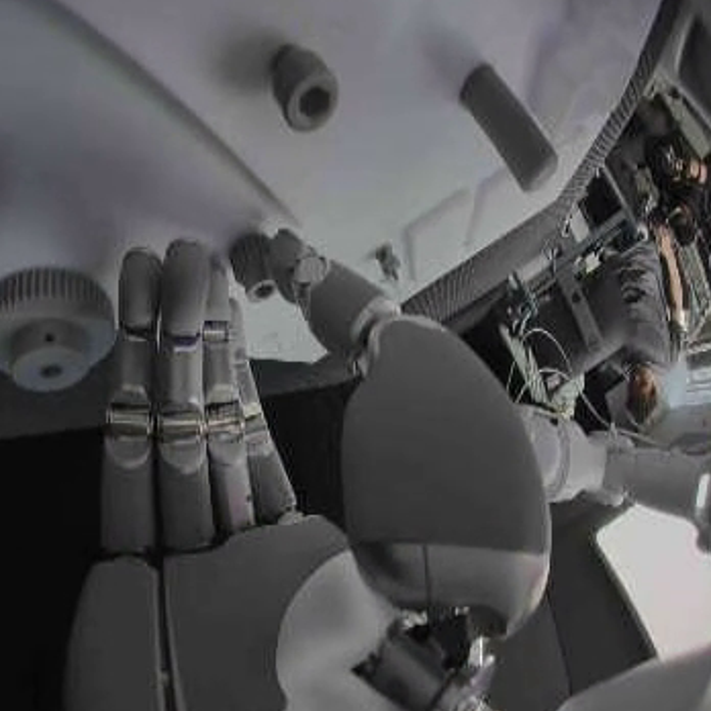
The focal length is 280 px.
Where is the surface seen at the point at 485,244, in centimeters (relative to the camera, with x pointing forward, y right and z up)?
(30.5, 15.7, 10.4)

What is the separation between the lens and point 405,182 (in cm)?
12.9

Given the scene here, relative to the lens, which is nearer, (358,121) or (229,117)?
(229,117)

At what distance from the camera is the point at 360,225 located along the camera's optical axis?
0.485 ft

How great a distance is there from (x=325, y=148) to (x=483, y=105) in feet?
0.180

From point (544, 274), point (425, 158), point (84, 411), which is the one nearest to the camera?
point (425, 158)

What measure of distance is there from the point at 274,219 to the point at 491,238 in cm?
27.1

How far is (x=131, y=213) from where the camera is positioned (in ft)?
0.218

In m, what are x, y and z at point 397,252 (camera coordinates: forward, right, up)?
(0.205, 0.033, 0.062)

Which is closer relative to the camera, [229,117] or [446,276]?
[229,117]

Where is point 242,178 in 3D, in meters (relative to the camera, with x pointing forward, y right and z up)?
(0.085, -0.038, 0.051)

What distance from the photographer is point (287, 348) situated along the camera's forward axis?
26.8 centimetres

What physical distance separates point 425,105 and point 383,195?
0.047 m

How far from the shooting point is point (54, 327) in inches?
2.31

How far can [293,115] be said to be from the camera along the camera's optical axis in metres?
0.047

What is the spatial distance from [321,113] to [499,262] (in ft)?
1.634

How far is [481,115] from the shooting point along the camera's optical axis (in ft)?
0.253

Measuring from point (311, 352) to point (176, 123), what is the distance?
276 mm

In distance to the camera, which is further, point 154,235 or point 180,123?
point 154,235

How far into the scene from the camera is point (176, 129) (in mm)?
56

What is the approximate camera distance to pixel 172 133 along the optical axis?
0.056 m

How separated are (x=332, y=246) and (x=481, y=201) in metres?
0.122

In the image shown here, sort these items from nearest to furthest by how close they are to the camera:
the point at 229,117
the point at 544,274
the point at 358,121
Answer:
the point at 229,117
the point at 358,121
the point at 544,274
